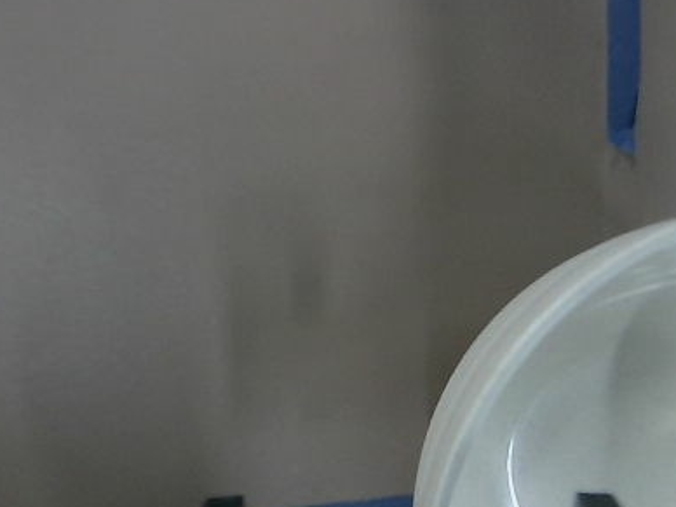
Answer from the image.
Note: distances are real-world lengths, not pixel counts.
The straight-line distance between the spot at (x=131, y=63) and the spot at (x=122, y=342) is 7.1 cm.
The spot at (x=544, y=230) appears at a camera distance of 22.5 cm.
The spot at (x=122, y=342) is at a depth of 21.0 cm.
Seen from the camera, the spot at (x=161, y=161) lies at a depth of 20.6 cm.
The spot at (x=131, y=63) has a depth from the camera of 20.2 cm.
